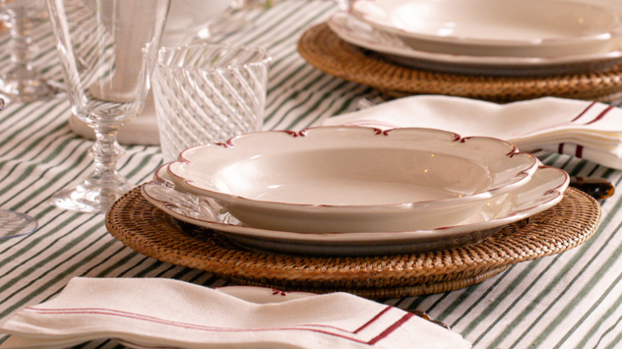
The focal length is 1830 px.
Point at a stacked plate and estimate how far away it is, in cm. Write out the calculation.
Pixel: (354, 188)
Edges: (142, 191), (564, 188)
Size in the image = √((564 - 142)² + (191 - 188)²) = 422 px
True size ≈ 29.2 cm
Distance from the camera = focal length · true size / size in the image = 1830 · 29.2 / 422 = 126.6 cm
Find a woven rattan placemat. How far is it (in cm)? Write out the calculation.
Pixel: (354, 270)
Edges: (118, 239), (594, 231)
Size in the image = √((594 - 118)² + (239 - 231)²) = 476 px
True size ≈ 30.8 cm
Distance from the camera = focal length · true size / size in the image = 1830 · 30.8 / 476 = 118.4 cm
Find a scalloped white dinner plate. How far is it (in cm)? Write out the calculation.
Pixel: (360, 242)
Edges: (151, 203), (558, 201)
Size in the image = √((558 - 151)² + (203 - 201)²) = 407 px
True size ≈ 26.6 cm
Distance from the camera = focal length · true size / size in the image = 1830 · 26.6 / 407 = 119.6 cm
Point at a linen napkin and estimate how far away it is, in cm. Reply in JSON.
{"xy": [236, 324], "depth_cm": 111.0}
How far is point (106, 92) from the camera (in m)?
1.327
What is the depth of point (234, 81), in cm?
141.3
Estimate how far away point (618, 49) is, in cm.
160.1
